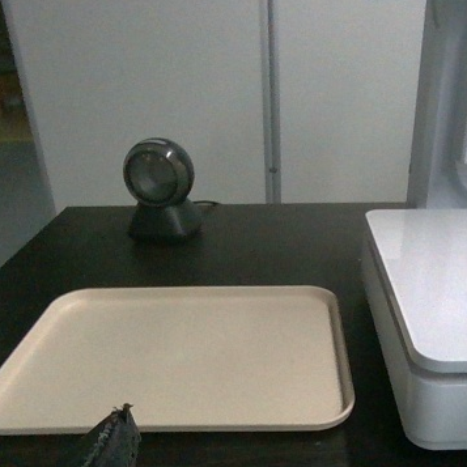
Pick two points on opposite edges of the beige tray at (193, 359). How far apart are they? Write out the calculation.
Actual size ≈ 30.3 cm
Edges: (5, 362), (346, 357)
Size in the image = √((346 − 5)² + (362 − 357)²) = 341 px
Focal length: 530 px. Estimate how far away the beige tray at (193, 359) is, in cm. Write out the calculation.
Depth = focal length × actual size ÷ size in the image = 530 × 30.3 ÷ 341 = 47.1 cm
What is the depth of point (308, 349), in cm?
49.0
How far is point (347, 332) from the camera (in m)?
0.52
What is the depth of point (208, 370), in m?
0.47
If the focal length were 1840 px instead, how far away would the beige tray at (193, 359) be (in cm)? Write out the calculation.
Depth = focal length × actual size ÷ size in the image = 1840 × 30.3 ÷ 341 = 163.5 cm
